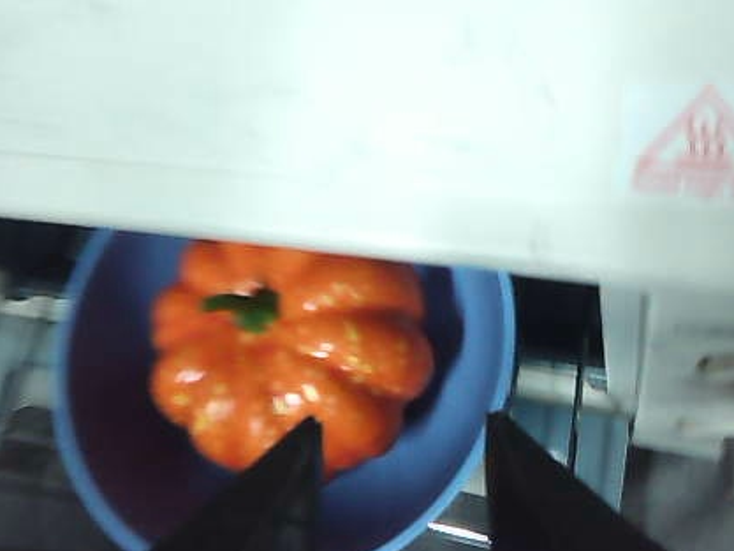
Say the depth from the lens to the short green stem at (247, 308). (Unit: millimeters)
about 214 millimetres

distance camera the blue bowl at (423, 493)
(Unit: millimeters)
about 219 millimetres

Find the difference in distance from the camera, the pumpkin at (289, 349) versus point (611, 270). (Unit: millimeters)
about 83 millimetres

